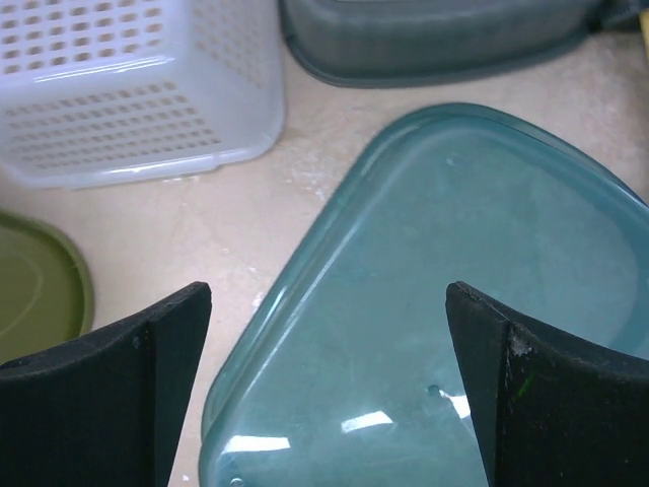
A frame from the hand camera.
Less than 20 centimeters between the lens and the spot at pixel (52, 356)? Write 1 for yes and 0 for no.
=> 1
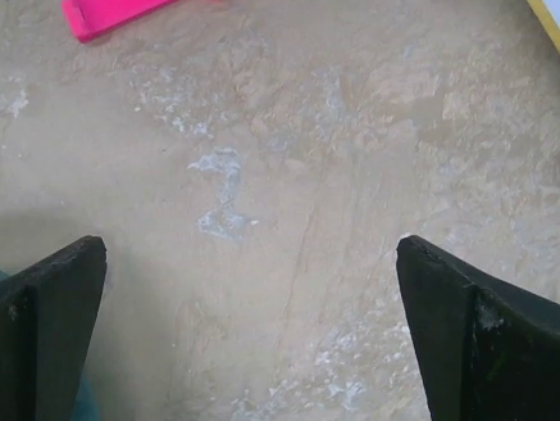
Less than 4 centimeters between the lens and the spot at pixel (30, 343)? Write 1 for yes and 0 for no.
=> 0
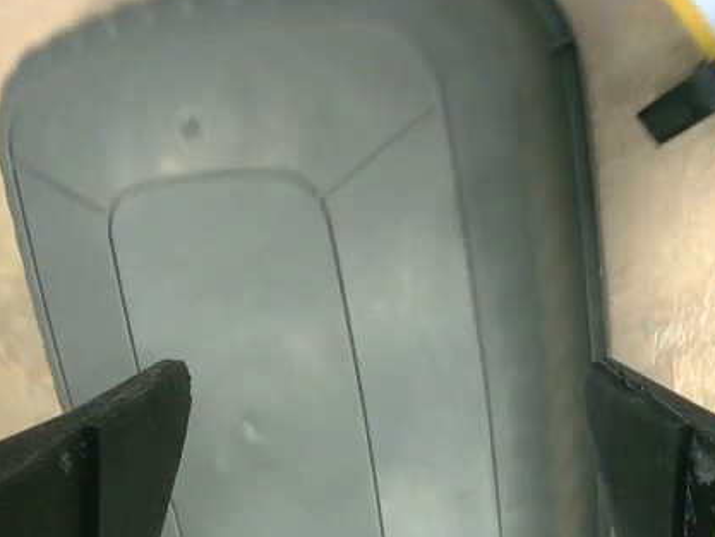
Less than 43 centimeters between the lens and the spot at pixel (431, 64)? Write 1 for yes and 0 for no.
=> 1
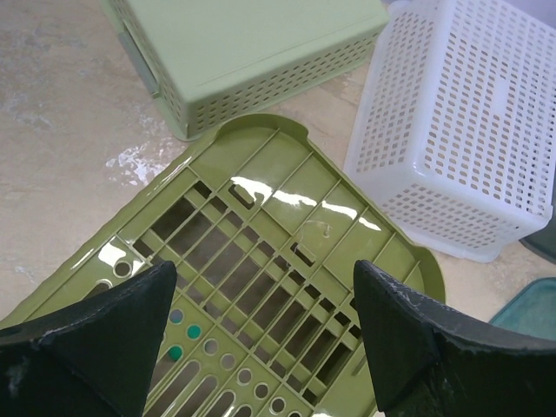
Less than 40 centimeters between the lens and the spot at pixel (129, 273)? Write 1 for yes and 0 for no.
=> 1
